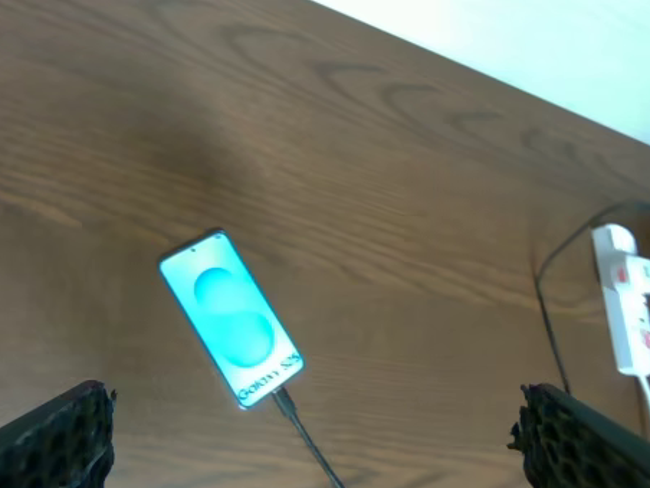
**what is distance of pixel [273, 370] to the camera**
0.406 metres

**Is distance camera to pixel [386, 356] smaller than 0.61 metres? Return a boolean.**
true

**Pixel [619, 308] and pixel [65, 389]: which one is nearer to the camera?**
pixel [65, 389]

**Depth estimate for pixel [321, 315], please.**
0.453 metres

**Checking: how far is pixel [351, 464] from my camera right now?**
0.420 metres

